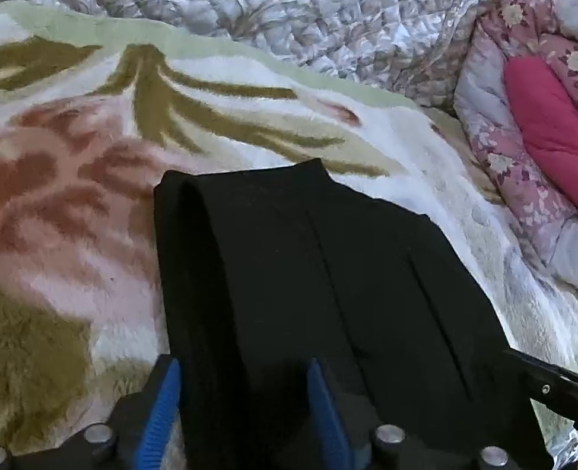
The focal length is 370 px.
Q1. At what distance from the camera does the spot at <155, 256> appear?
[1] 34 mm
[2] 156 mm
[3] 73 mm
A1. 2

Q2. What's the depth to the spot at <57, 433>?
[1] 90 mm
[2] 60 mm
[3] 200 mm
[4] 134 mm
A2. 1

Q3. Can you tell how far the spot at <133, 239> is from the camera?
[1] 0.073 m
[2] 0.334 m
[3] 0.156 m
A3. 3

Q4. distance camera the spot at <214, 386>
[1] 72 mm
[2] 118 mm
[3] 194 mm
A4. 2

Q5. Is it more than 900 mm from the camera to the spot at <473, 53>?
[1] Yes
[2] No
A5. 2

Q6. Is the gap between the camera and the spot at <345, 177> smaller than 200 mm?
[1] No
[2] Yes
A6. 1

